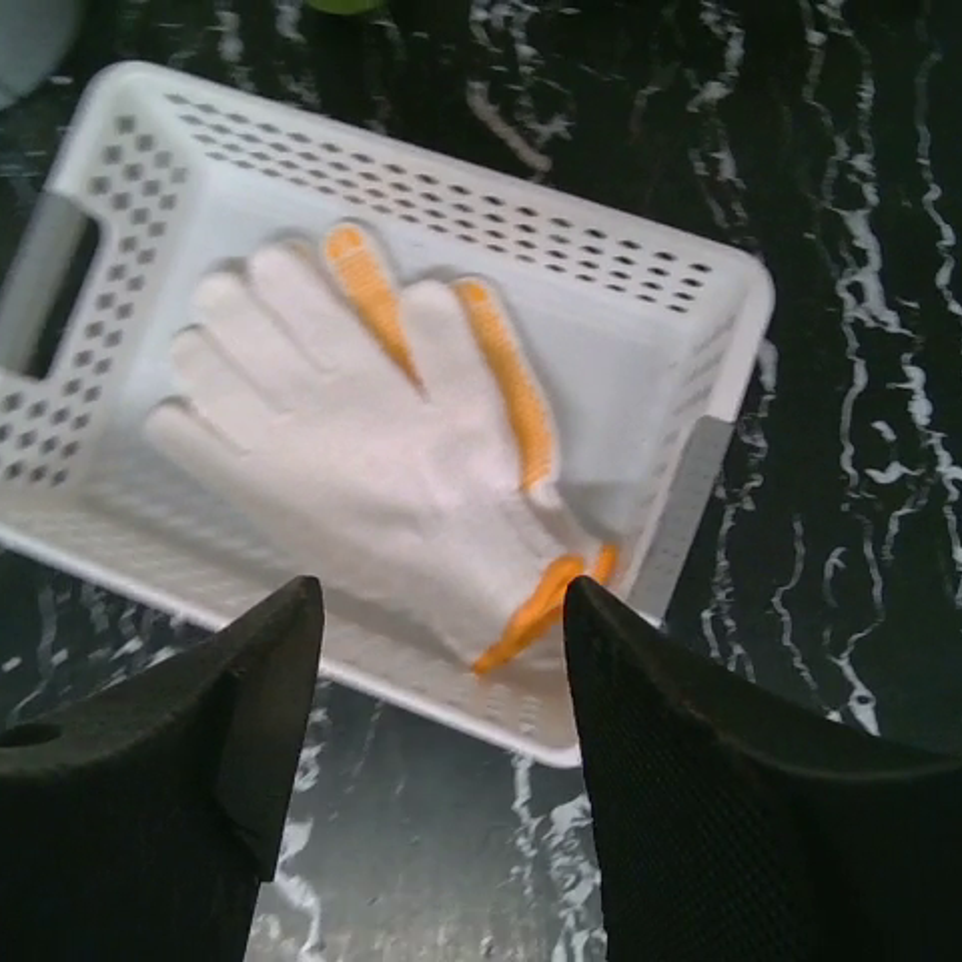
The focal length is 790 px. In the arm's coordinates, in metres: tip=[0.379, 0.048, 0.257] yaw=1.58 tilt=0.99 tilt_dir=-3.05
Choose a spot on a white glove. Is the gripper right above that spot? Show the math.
White glove: pixel (381, 431)
Going straight down, the gripper lands at: (506, 590)
Error right in the image ≈ -0.060 m
Error up in the image ≈ 0.075 m
Image right, in the arm's axes = (cos(yaw), sin(yaw)) = (cos(1.58), sin(1.58)) = (-0.009, 1.000)
Image up, in the arm's axes = (-sin(yaw), cos(yaw)) = (-1.000, -0.009)
Move = error right × image right + error up × image up = -0.060 × (-0.009, 1.000) + 0.075 × (-1.000, -0.009) = (-0.074, -0.061) m
Target = tip + move = (0.379, 0.048) + (-0.074, -0.061) = (0.305, -0.013) m
Distance to move = √((-0.074)² + (-0.061)²) = 0.096 m
Lined up (within 0.02 m)? 0.096 ≥ 0.02, so no
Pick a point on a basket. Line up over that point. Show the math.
Basket: pixel (181, 171)
Going straight down, the gripper lands at: (506, 590)
Error right in the image ≈ -0.161 m
Error up in the image ≈ 0.204 m
Image right, in the arm's axes = (cos(yaw), sin(yaw)) = (cos(1.58), sin(1.58)) = (-0.009, 1.000)
Image up, in the arm's axes = (-sin(yaw), cos(yaw)) = (-1.000, -0.009)
Move = error right × image right + error up × image up = -0.161 × (-0.009, 1.000) + 0.204 × (-1.000, -0.009) = (-0.203, -0.163) m
Target = tip + move = (0.379, 0.048) + (-0.203, -0.163) = (0.176, -0.115) m
Distance to move = √((-0.203)² + (-0.163)²) = 0.260 m
Lined up before moving (within 0.02 m)? 0.260 ≥ 0.02, so no
